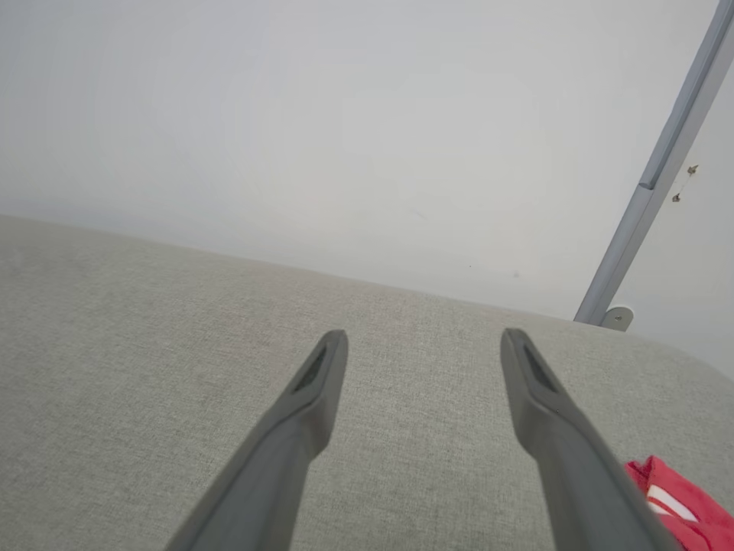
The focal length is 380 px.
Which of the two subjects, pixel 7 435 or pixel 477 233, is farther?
pixel 477 233

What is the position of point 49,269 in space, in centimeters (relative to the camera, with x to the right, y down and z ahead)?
(-28.9, -0.5, 37.2)

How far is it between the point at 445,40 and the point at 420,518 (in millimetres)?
424

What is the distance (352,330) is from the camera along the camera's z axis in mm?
325

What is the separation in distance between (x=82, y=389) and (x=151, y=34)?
0.40m

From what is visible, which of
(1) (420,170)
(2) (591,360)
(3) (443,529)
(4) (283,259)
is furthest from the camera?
(4) (283,259)

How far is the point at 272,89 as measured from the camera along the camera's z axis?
44.9cm

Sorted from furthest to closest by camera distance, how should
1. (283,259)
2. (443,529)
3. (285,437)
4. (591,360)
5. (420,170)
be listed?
(283,259) → (420,170) → (591,360) → (443,529) → (285,437)

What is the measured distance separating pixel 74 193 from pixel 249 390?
504 mm

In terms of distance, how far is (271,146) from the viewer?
0.49 meters

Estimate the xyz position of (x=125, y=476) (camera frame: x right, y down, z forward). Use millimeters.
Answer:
(-129, 108, 215)

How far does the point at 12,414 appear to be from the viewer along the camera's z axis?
0.24 m

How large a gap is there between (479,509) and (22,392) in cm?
28.9

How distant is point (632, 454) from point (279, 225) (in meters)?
0.47

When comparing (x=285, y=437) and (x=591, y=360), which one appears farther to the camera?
(x=591, y=360)

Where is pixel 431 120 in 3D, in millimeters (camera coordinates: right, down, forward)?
(75, -181, 430)

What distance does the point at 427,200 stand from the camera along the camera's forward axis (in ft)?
1.58

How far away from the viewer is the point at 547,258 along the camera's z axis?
49.0cm

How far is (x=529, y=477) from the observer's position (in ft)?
0.73

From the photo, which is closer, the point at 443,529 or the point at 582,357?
the point at 443,529

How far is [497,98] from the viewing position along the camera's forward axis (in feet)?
1.32

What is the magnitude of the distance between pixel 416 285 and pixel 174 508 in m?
0.40

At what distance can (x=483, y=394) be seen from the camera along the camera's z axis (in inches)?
10.88
